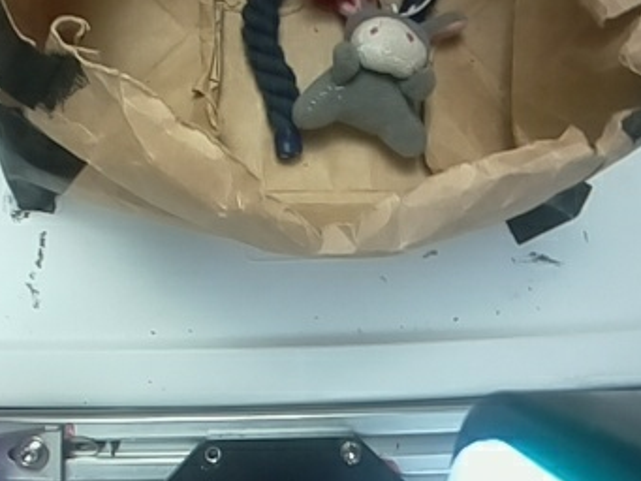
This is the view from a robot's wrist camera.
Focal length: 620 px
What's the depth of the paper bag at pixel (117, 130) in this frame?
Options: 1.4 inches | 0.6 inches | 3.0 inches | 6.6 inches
6.6 inches
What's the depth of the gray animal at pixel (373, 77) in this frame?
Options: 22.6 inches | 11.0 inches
11.0 inches
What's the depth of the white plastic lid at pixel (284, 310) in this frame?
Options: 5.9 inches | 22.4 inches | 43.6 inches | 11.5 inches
11.5 inches
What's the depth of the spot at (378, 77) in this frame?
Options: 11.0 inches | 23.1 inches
11.0 inches
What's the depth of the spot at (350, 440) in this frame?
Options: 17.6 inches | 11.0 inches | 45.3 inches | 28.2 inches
11.0 inches
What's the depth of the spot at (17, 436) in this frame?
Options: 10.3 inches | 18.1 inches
10.3 inches
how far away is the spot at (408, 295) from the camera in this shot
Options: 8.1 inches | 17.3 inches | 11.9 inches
11.9 inches
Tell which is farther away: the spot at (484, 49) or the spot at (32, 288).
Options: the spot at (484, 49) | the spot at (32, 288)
the spot at (484, 49)
